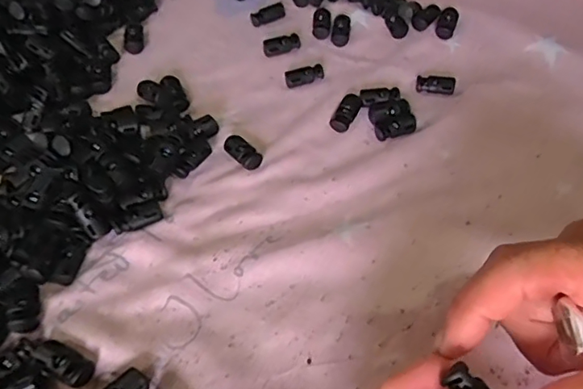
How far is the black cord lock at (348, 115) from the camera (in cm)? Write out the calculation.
Edges: (357, 94), (334, 130)
Real size ~ 2.9 cm
Apparent size = sqrt((357 - 334)**2 + (130 - 94)**2) = 43 px
Focal length ~ 520 px
Depth = focal length * real size / apparent size = 520 * 2.9 / 43 = 35.1 cm
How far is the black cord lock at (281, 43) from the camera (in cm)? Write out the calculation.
Edges: (263, 50), (300, 40)
Real size ~ 2.9 cm
Apparent size = sqrt((300 - 263)**2 + (50 - 40)**2) = 38 px
Depth = focal length * real size / apparent size = 520 * 2.9 / 38 = 39.7 cm
